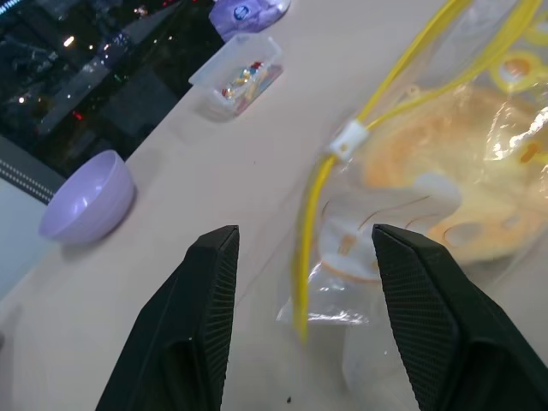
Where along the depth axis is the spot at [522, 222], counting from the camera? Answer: Close to 6 in.
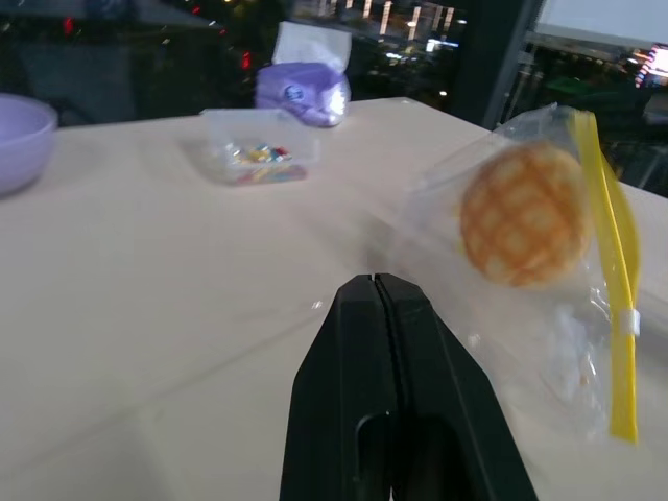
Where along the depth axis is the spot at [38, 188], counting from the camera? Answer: Close to 14 in.
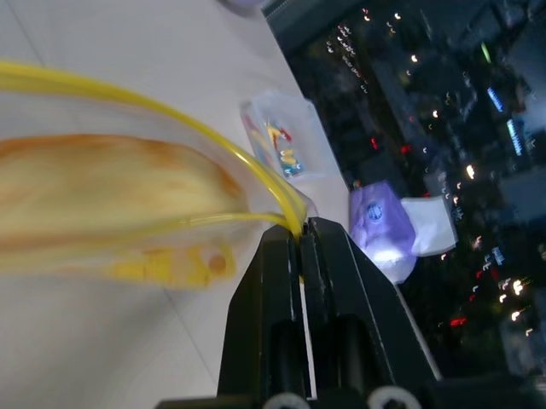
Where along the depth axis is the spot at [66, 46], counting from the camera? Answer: Close to 8 in.
